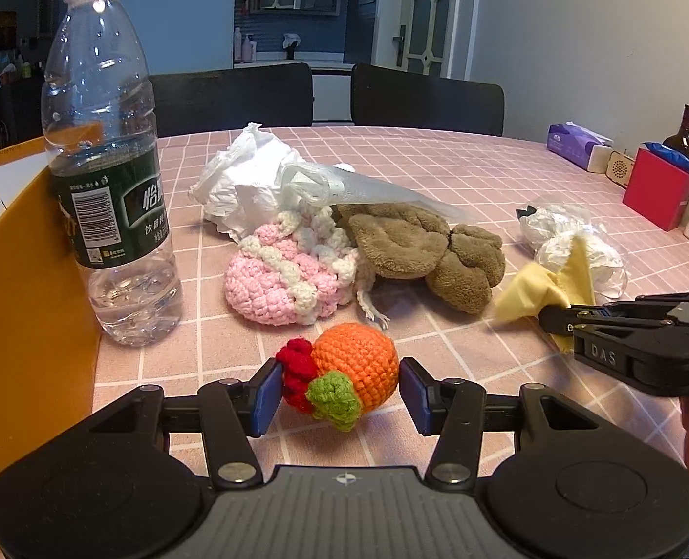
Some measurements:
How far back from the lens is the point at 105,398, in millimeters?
165mm

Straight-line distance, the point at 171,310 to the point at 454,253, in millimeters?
188mm

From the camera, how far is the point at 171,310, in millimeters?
209mm

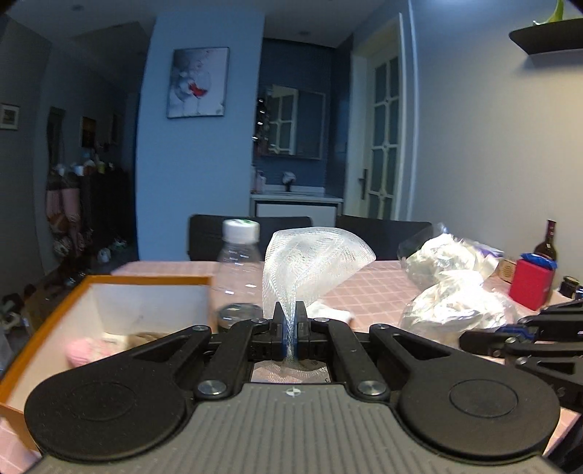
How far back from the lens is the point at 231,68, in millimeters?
1688mm

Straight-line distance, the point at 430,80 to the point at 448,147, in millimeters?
407mm

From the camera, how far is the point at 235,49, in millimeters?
1645mm

